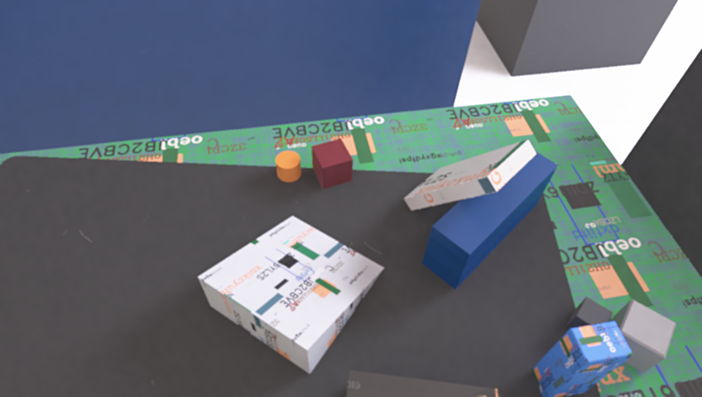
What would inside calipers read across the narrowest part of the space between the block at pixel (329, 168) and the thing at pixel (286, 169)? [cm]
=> 1.2 centimeters
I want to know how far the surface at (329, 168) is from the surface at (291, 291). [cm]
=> 13.5 centimeters
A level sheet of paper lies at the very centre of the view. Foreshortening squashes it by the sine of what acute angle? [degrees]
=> 52 deg
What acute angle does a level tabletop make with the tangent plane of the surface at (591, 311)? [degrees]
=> 0 deg
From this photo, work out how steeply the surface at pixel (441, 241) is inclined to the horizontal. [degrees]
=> 90 deg
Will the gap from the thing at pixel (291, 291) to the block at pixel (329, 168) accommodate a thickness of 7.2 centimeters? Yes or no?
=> No
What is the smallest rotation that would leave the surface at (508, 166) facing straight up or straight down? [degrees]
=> 38 deg
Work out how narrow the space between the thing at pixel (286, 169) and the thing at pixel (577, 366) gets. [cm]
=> 27.0 centimeters
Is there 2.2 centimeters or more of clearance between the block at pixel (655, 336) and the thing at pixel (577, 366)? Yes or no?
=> Yes
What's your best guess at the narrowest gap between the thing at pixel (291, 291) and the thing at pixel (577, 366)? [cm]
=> 14.1 centimeters
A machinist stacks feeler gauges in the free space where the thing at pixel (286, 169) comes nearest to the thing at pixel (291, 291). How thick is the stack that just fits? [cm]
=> 4.2 centimeters
